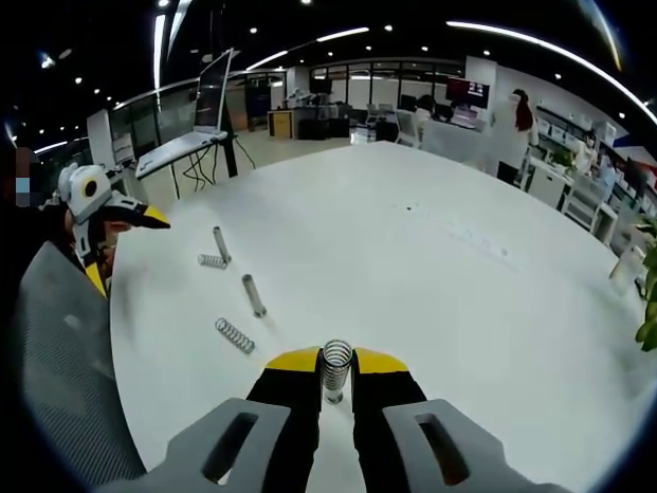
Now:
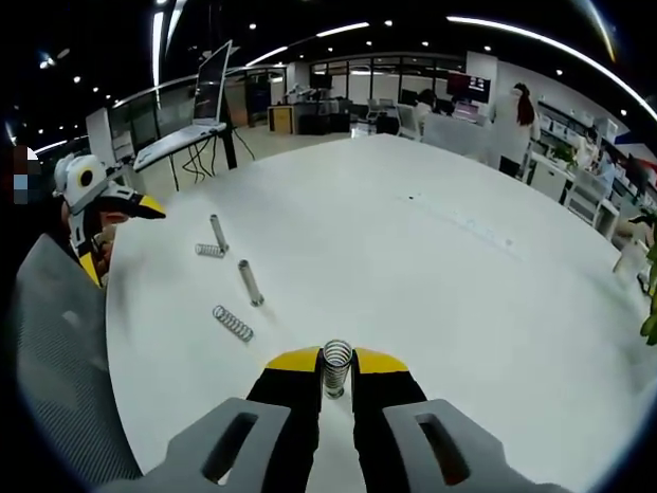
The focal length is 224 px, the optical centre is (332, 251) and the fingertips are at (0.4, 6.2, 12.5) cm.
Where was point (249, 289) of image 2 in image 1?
[251, 300]
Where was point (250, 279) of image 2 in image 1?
[253, 292]
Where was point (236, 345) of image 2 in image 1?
[238, 356]
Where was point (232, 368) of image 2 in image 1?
[233, 378]
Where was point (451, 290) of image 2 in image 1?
[446, 300]
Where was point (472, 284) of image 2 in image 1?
[467, 294]
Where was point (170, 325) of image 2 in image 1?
[174, 335]
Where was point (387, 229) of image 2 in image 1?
[386, 239]
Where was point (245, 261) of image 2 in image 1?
[249, 276]
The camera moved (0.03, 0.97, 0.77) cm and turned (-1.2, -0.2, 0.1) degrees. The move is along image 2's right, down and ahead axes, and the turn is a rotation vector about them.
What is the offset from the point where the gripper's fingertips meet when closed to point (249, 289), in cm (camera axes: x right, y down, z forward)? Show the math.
Match in image 1: (251, 300)
Lens distortion: small
With the camera's turn undone = (251, 300) rotated by (1.2, 0.2, -0.1) degrees = (252, 295)
Parallax in y = 295 - 289 = 6 px, too small to triangulate
Depth by eye ≈ 21.9 cm
Right of the camera ≈ -8.7 cm
Down from the camera ≈ 3.9 cm
Offset = (right, down, depth) - fingertips = (-8.7, 3.9, 21.9) - (0.4, 6.2, 12.5) = (-9.1, -2.3, 9.4) cm
Between the fingers? no
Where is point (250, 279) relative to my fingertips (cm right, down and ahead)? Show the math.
Match in image 1: (253, 292)
Lens distortion: small
With the camera's turn undone = (253, 292) rotated by (1.2, 0.2, -0.1) degrees = (254, 287)
Parallax in y = 287 - 279 = 8 px, too small to triangulate
Depth by eye ≈ 21.1 cm
Right of the camera ≈ -8.2 cm
Down from the camera ≈ 2.8 cm
Offset = (right, down, depth) - fingertips = (-8.2, 2.8, 21.1) - (0.4, 6.2, 12.5) = (-8.6, -3.4, 8.6) cm
Between the fingers? no
